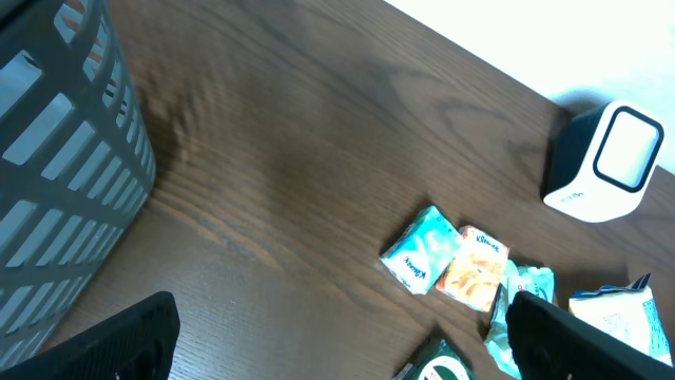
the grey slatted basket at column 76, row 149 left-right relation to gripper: left
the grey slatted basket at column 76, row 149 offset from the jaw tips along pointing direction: 7.7 centimetres
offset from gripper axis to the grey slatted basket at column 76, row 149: 12.0 centimetres left, then 2.1 centimetres up
